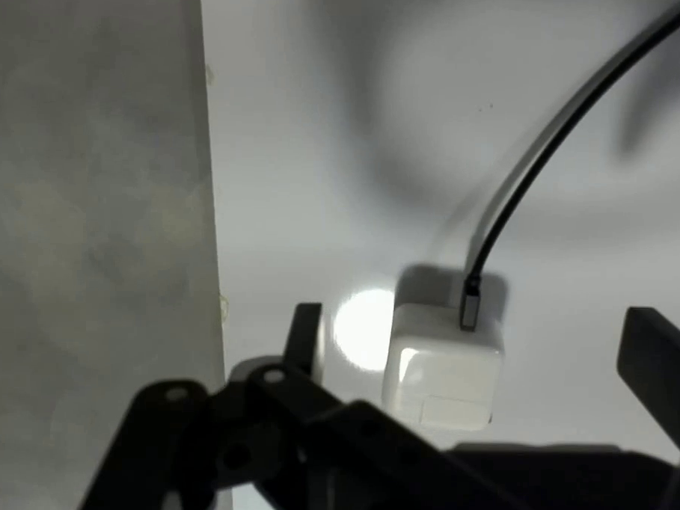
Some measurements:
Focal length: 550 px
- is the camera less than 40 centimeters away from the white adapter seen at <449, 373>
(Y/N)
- Y
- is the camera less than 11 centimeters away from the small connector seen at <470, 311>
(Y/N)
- N
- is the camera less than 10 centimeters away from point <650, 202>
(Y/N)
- N
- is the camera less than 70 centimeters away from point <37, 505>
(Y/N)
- Y
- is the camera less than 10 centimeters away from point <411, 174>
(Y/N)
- N
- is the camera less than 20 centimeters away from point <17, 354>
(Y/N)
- N
